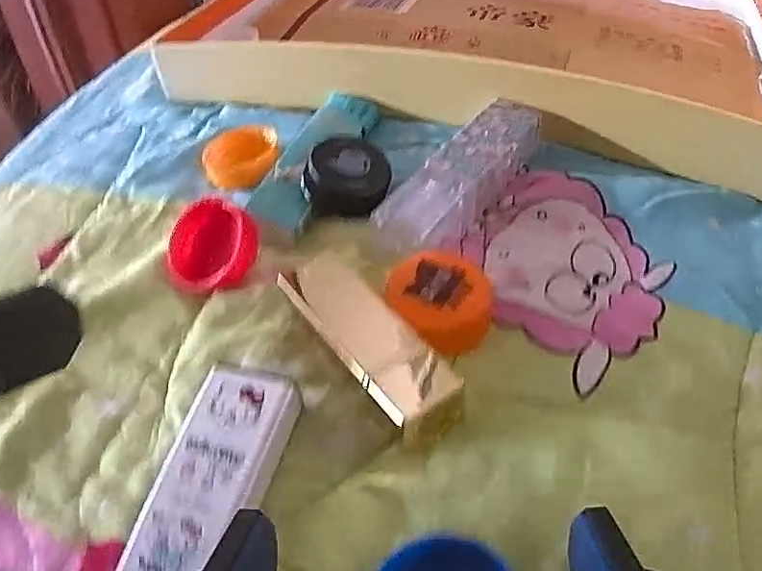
Viewing this photo on a small screen that starts at the top and scrolls down, which of the black cap at pixel (348, 171) or the orange lid comes into view last?
=> the orange lid
If a horizontal line swept up the image from its bottom edge, which would it touch first, the black cap at pixel (348, 171) or the orange lid?
=> the orange lid
In pixel coordinates, is x of the red cap at pixel (211, 243) minus x of the orange lid positive or negative?
=> negative
